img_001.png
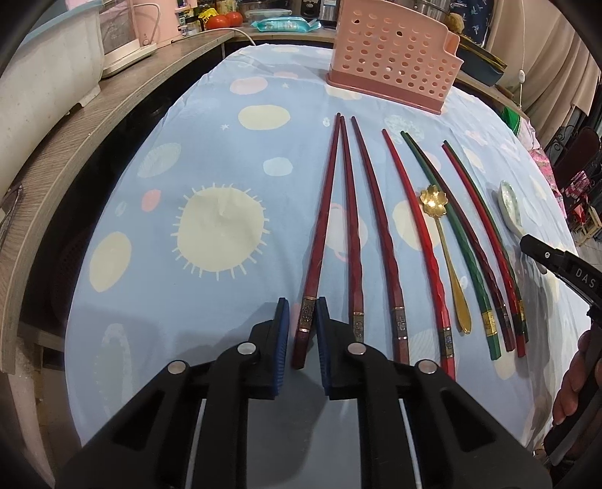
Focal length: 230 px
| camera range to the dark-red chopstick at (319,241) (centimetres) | 14.6 |
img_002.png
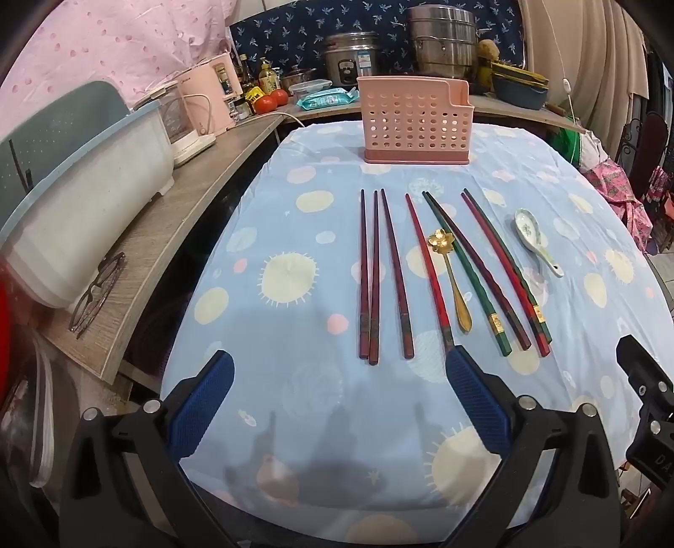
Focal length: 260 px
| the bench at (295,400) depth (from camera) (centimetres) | 18.3 |
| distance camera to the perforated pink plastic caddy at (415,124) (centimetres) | 34.2 |
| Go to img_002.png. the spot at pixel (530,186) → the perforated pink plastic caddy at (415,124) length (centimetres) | 21.2 |
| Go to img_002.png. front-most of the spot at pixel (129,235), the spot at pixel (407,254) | spot at pixel (407,254) |
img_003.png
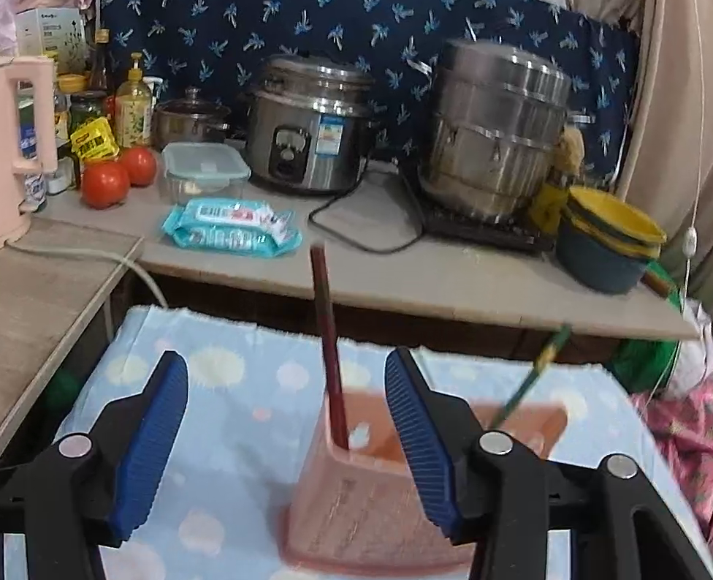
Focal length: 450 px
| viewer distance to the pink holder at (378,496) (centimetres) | 24.8 |
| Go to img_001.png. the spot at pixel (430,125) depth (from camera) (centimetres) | 23.8 |
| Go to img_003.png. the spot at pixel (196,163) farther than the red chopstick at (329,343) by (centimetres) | 47.2 |
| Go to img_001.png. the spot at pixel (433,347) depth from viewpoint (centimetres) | 11.8 |
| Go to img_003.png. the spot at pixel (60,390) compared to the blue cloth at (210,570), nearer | blue cloth at (210,570) |
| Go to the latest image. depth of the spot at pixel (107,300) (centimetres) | 48.3 |
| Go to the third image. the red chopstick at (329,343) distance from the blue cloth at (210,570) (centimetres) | 19.5 |
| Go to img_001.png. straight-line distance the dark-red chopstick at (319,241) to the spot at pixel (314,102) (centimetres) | 18.0 |
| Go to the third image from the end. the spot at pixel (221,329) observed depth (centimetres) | 11.6 |
